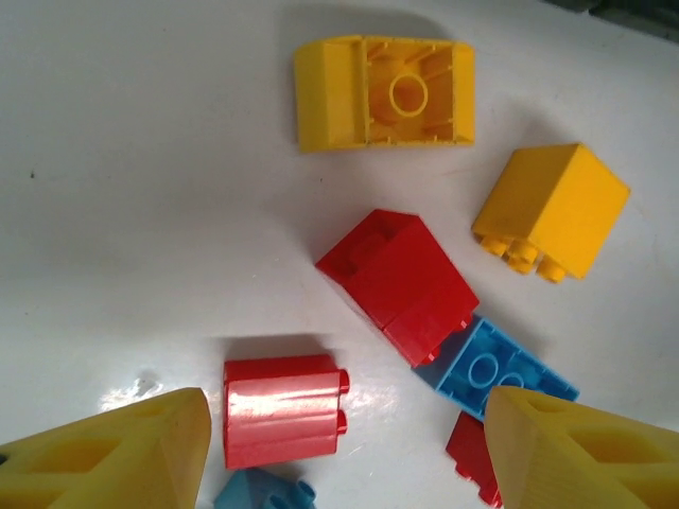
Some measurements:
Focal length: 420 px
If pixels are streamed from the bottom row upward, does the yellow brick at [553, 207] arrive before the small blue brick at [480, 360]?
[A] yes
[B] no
[B] no
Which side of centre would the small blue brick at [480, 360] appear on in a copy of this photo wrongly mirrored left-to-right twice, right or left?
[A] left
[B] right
[B] right
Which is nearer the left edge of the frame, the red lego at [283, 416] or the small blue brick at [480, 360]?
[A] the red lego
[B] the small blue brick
[A] the red lego
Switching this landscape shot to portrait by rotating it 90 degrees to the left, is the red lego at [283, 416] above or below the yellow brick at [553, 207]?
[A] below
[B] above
[A] below
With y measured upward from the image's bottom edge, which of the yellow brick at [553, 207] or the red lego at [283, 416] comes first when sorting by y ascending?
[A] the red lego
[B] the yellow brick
[A] the red lego
